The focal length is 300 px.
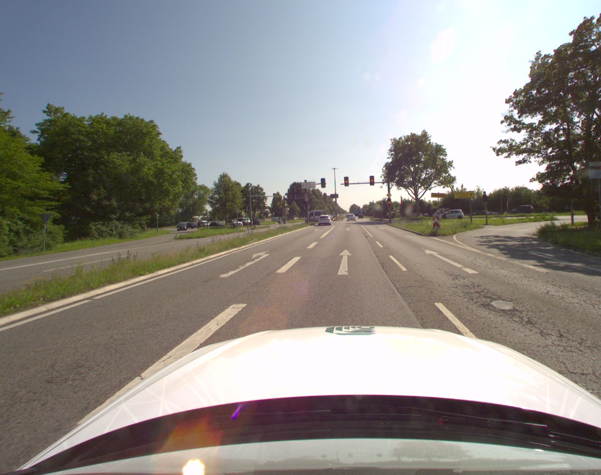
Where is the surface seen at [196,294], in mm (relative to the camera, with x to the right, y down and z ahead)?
(-2036, 1117, 6711)

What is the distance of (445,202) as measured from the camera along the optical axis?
63.7 metres

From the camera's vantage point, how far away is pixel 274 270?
8.96 metres

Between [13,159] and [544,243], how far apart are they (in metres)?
30.0

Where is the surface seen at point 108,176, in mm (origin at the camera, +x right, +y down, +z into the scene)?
(-21566, -7065, 38160)

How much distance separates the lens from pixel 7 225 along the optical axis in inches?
851

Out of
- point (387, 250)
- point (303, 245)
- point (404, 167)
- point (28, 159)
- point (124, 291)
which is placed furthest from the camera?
point (404, 167)

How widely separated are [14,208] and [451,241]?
27998 mm

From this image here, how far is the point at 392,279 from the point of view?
22.7ft

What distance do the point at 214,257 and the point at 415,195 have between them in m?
49.5

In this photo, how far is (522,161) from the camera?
63.1 ft

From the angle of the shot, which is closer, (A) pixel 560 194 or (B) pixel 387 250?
(B) pixel 387 250

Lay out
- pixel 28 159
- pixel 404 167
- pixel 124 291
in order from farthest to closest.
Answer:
pixel 404 167 → pixel 28 159 → pixel 124 291

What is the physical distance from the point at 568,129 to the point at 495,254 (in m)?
15.1

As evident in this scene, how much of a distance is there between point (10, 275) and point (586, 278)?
1785 cm

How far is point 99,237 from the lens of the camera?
1366 inches

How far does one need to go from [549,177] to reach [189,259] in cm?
2032

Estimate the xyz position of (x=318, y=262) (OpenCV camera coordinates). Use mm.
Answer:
(689, 795, 10093)

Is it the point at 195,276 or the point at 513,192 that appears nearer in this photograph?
the point at 195,276

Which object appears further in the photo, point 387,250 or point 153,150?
point 153,150

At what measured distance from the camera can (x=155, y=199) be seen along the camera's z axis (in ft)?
138

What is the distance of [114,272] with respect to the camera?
8920 millimetres

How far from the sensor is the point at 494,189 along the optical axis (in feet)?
178
